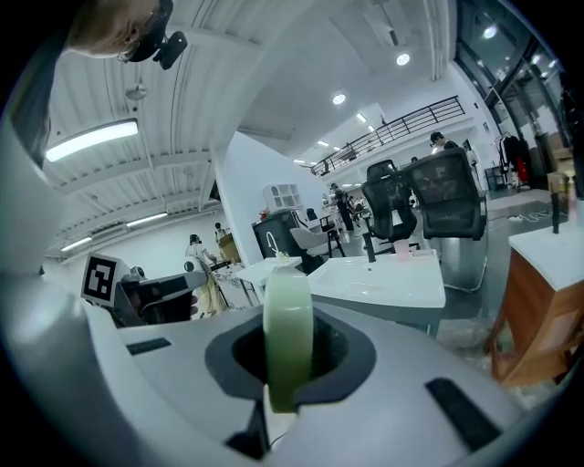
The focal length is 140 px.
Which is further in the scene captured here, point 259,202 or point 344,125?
point 344,125

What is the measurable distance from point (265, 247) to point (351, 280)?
4.965 ft

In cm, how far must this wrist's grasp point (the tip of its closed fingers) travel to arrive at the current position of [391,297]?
54.0

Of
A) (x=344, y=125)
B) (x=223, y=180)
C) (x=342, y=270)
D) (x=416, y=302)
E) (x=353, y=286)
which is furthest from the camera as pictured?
(x=344, y=125)

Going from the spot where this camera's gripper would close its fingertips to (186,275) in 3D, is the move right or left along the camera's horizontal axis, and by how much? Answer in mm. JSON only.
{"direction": "left", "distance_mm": 158}

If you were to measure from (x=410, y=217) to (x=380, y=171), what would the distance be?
0.594 meters

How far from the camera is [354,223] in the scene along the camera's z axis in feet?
15.079

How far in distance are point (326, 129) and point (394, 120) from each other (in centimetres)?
309.7

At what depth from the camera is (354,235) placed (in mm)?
3583

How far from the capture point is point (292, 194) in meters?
3.661

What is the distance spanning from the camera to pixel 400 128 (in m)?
3.783

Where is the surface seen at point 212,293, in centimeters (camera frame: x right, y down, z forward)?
(-169.5, 120.7, 245.3)

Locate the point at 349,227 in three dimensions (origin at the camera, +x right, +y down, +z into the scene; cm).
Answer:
(181.8, -22.5, 449.3)

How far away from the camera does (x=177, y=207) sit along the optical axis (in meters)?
3.736

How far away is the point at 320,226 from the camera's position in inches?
142.00

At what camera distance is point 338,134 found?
5.851m

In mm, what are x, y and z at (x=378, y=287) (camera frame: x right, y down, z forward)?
(369, 239, 540)

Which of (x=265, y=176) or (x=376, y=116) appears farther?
(x=376, y=116)

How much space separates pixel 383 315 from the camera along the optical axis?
42.1cm

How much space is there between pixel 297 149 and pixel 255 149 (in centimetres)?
456.0

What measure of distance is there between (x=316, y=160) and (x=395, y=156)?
4.271m

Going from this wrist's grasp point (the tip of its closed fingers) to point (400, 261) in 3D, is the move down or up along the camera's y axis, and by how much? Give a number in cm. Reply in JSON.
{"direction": "down", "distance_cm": 9.2}

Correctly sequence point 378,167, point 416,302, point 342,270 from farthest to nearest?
point 378,167 > point 342,270 > point 416,302

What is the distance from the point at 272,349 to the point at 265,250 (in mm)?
2042

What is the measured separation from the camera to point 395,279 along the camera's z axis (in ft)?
1.737

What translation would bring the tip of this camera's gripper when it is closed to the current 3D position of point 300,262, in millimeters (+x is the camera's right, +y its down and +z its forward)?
(60, 219, 1214)

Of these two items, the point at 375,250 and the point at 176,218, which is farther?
the point at 176,218
